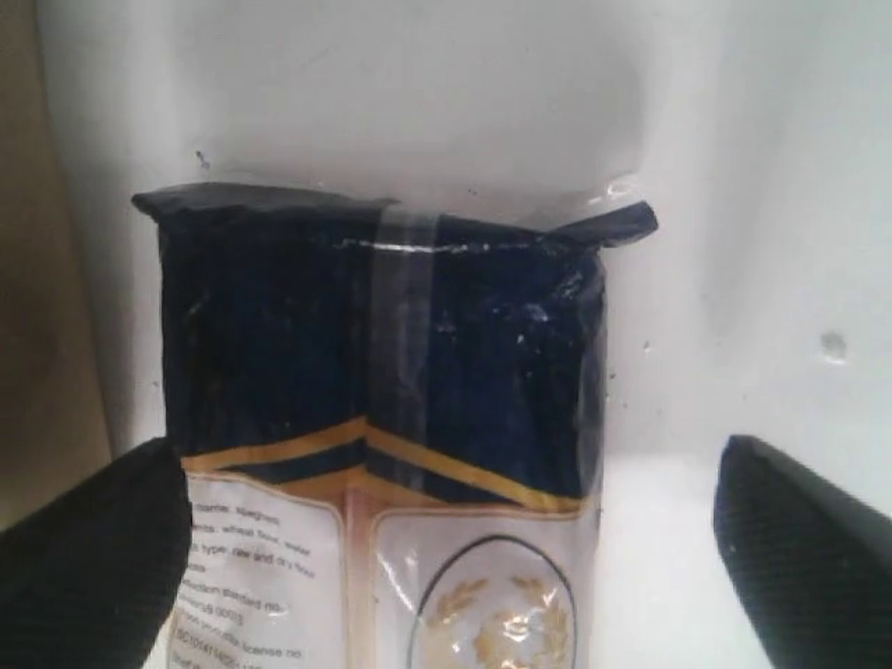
Input: How far sideways must you move the gripper to be aligned with the packet at (x=383, y=350)?
Output: 0.011 meters left, approximately.
Input: In the image seen by the wrist camera, must the arm shift upward or downward to aim at the packet at (x=383, y=350)?
Output: Up.
Input: Could you estimate how far the packet at (x=383, y=350) is from the camera?
Output: Maybe 0.111 meters.
